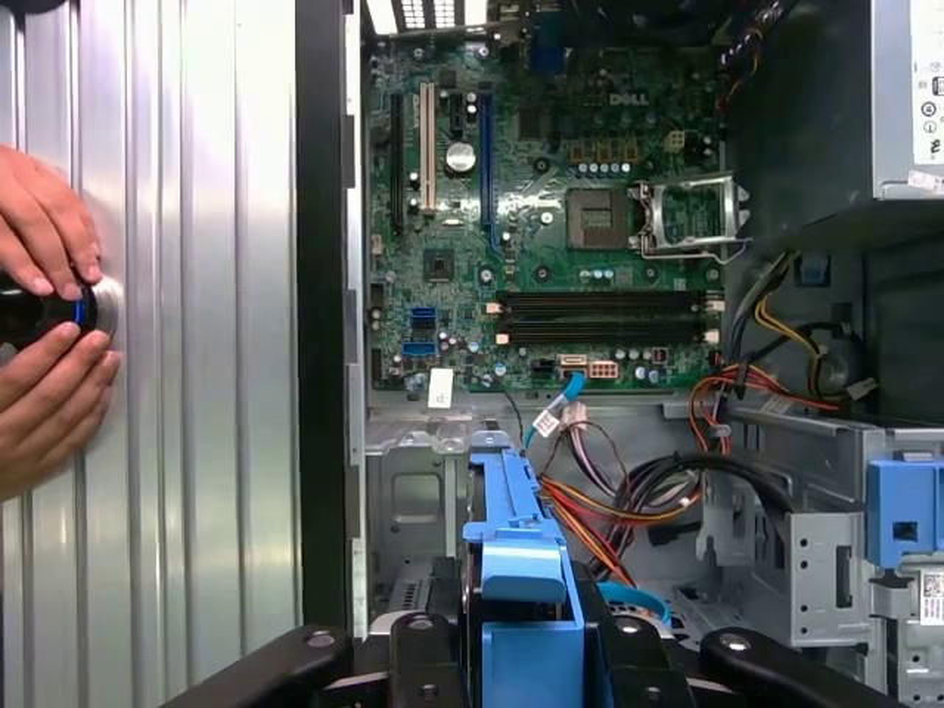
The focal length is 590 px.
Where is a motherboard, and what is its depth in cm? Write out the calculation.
Position in the image: (516, 161)
Edge pixels: (545, 50), (545, 388)
Size in pixels = 388 - 50 = 338 px
Actual size: about 23.1 cm
Depth = focal length * actual size / size in pixels = 590 * 23.1 / 338 = 40.3 cm
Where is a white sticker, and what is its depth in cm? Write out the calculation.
Position in the image: (440, 376)
Edge pixels: (439, 407), (442, 368)
Size in pixels = sqrt((442 - 439)^2 + (407 - 368)^2) = 39 px
Actual size: about 2.3 cm
Depth = focal length * actual size / size in pixels = 590 * 2.3 / 39 = 34.8 cm
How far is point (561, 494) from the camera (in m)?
0.36
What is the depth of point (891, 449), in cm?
26.2
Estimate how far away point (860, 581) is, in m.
0.26
